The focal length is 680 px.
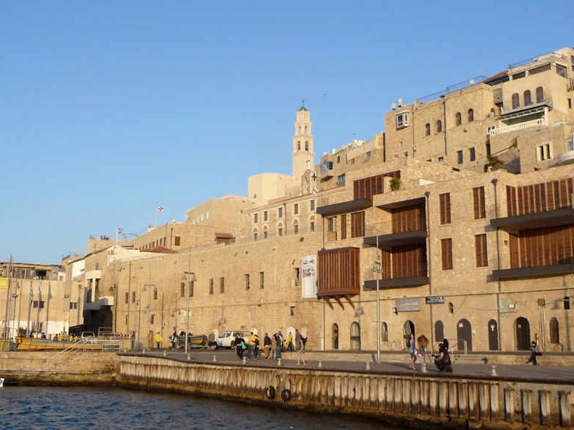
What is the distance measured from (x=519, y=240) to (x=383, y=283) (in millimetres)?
9891

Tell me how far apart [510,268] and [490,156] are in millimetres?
21597

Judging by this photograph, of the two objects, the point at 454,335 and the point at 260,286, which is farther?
the point at 260,286

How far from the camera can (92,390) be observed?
45.3m

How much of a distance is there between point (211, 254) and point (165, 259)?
28.3 feet

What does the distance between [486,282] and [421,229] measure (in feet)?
19.8

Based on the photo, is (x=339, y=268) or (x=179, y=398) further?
(x=339, y=268)

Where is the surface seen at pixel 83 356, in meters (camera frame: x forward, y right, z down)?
(48.71, -14.52, 10.12)

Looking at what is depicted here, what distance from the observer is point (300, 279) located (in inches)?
2176

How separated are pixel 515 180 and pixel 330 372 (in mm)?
16713

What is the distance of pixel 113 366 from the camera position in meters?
48.5

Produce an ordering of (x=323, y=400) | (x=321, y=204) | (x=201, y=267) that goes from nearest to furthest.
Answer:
1. (x=323, y=400)
2. (x=321, y=204)
3. (x=201, y=267)

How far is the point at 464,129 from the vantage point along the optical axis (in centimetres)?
6386

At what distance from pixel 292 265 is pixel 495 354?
2263 cm

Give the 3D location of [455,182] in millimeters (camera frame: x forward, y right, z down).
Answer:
(42503, 10433, -2007)

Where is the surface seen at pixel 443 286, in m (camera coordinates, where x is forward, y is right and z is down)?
(42.49, 9.64, 4.43)

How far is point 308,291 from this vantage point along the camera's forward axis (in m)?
53.4

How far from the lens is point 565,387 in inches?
920

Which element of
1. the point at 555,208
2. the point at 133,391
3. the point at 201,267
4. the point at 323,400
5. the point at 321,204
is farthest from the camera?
the point at 201,267

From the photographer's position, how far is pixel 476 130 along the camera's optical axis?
2467 inches

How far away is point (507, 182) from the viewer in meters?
40.0

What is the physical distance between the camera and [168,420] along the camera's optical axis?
31.4 meters

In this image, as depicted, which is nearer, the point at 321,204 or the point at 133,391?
the point at 133,391
